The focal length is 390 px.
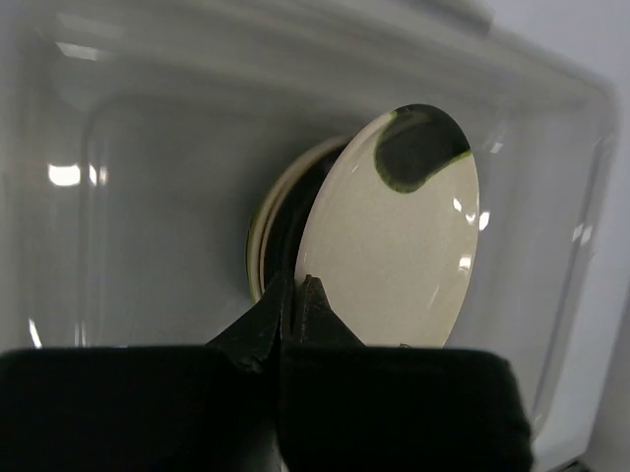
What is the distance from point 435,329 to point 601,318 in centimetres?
46.9

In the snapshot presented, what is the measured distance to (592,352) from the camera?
55.1cm

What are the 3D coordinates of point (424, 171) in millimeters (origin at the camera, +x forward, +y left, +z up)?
(197, -56, 35)

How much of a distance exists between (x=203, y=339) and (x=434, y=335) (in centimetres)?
15.4

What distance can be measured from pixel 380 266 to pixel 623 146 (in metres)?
0.464

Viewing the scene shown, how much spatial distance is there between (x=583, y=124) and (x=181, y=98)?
0.427 m

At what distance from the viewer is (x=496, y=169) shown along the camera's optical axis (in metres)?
0.372

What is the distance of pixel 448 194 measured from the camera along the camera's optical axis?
21.0cm

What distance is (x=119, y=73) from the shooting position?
8.35 inches

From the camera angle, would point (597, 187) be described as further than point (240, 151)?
Yes

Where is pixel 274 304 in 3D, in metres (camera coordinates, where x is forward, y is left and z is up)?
(0.107, 0.011, -0.018)

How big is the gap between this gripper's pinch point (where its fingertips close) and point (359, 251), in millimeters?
48

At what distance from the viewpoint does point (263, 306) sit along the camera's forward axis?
106mm

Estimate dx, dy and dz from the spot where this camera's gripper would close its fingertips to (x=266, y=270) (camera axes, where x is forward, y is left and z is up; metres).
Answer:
(0.050, 0.019, 0.001)

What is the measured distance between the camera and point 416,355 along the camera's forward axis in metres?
0.034

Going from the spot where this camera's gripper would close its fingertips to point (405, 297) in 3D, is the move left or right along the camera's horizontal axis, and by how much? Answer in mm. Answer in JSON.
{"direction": "right", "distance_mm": 55}

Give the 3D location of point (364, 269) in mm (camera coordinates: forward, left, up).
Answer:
(191, -24, -15)

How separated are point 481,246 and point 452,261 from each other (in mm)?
185

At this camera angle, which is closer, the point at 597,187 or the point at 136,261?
the point at 136,261

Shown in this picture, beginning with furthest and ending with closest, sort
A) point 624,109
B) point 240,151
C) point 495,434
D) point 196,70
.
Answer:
point 624,109, point 240,151, point 196,70, point 495,434

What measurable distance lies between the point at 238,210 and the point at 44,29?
0.139 metres

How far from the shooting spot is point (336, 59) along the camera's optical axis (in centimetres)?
26.9

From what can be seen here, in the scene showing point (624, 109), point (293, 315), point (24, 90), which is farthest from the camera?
point (624, 109)

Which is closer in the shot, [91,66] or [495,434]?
[495,434]

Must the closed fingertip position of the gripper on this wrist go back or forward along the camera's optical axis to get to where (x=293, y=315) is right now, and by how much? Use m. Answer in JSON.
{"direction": "back", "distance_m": 0.047}

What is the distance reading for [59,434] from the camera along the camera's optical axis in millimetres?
30

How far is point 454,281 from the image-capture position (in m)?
0.226
